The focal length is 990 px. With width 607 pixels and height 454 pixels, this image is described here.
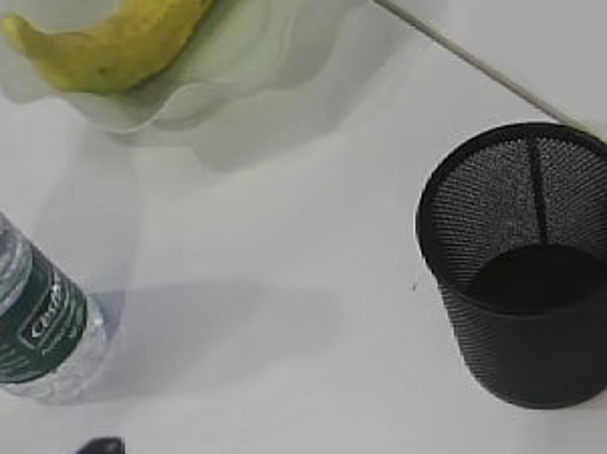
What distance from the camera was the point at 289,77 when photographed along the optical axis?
22.35 inches

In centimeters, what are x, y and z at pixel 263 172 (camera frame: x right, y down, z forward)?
(-2.2, -2.9, 54.0)

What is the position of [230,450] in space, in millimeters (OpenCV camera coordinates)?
(-34, 104, 463)

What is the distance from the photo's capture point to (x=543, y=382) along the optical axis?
0.40m

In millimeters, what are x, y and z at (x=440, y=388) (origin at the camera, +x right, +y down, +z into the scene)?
(63, 74, 447)

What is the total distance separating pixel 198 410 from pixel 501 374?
0.502ft

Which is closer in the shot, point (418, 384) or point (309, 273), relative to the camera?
point (418, 384)

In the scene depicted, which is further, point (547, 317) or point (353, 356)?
point (353, 356)

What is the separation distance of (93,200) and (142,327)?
90 mm

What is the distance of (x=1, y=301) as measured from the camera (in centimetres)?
43.1

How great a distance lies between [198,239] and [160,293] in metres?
0.04

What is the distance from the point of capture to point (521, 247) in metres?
0.46

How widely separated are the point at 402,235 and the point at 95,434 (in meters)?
0.18

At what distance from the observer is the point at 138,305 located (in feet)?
1.70

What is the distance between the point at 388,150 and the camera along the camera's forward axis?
52.4 cm

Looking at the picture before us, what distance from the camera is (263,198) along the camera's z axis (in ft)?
1.74

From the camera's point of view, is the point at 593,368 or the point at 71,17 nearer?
the point at 593,368

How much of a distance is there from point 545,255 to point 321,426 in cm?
13.2

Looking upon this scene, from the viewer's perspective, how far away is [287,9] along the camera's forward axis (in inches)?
22.96

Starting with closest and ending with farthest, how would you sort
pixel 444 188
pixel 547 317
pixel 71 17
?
pixel 547 317, pixel 444 188, pixel 71 17

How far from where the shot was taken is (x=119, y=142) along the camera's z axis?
0.58 metres

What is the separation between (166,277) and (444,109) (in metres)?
0.17

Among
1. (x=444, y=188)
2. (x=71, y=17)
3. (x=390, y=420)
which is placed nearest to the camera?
(x=444, y=188)
